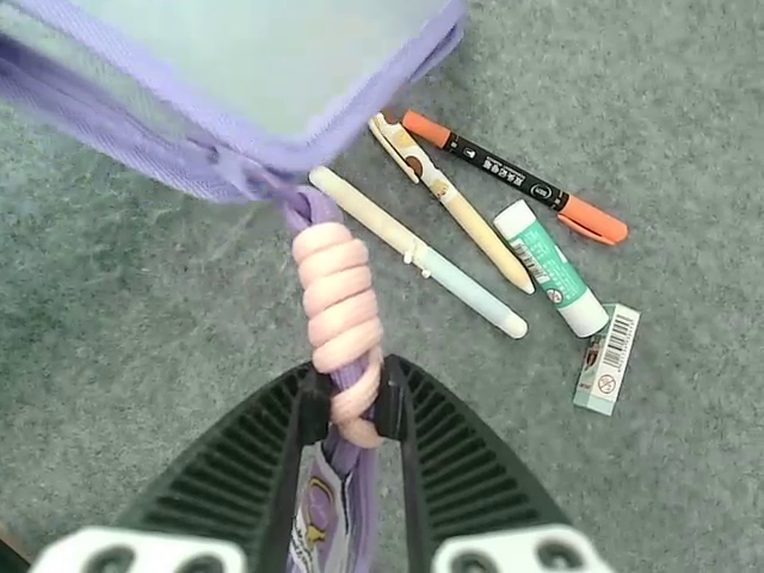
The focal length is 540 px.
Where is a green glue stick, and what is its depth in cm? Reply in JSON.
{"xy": [549, 269], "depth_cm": 28.4}
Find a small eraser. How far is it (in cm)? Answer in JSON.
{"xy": [608, 359], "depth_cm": 28.8}
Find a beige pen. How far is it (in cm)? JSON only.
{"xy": [454, 203], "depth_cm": 28.4}
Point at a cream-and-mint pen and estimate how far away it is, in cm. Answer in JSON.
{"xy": [412, 251], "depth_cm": 27.6}
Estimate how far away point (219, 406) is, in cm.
26.5
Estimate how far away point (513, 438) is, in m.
0.289
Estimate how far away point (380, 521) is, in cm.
27.4
